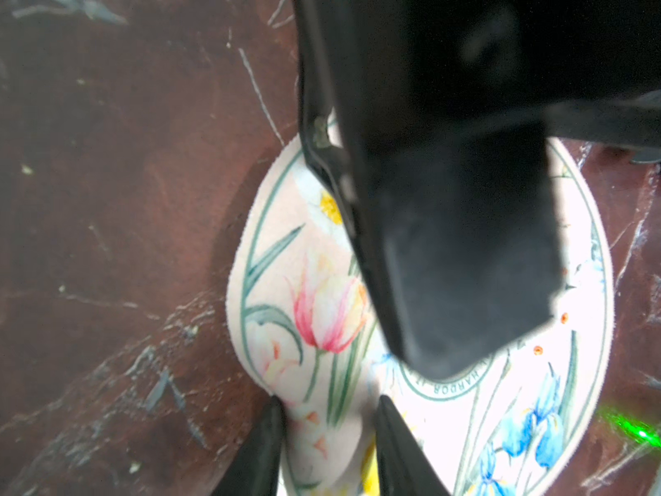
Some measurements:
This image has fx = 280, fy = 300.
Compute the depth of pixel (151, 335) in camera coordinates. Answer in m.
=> 0.09 m
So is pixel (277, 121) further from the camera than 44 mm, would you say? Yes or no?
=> yes
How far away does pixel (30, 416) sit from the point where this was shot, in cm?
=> 8 cm
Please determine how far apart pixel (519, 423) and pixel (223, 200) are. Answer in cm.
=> 15 cm
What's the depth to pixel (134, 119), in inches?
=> 3 in
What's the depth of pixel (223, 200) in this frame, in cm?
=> 9 cm
